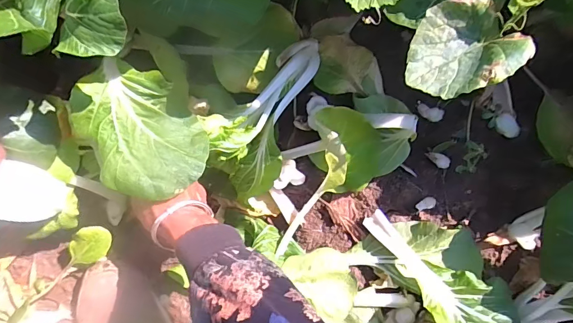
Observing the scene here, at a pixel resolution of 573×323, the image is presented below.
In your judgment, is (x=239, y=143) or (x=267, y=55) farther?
(x=267, y=55)

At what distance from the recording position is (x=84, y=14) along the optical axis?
0.278 m

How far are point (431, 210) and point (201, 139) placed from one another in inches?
10.96

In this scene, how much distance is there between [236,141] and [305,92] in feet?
0.367

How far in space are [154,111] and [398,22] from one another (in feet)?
0.760

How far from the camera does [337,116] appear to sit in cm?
44.0

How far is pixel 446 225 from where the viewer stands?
18.35 inches

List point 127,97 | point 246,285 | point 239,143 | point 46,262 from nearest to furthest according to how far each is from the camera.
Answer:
point 246,285 < point 127,97 < point 239,143 < point 46,262

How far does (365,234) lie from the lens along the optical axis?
46.9 cm

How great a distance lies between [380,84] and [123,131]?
0.278 meters

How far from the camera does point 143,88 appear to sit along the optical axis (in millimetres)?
353

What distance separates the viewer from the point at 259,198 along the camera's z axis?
1.619ft

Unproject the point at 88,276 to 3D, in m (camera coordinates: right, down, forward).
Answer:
(-0.227, 0.131, 0.447)

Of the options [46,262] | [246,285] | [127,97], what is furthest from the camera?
[46,262]

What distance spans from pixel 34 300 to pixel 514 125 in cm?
58.2

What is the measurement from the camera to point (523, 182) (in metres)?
0.471

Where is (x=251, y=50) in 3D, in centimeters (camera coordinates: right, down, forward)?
(-4.1, -13.0, 45.8)

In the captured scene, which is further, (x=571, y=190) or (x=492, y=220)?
(x=492, y=220)

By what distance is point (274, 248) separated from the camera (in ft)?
1.523

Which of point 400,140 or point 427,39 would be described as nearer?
point 427,39

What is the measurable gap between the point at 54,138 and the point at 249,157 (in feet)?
0.646

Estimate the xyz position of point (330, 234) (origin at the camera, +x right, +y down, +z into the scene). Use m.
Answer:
(0.054, 0.091, 0.483)

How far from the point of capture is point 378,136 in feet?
1.450
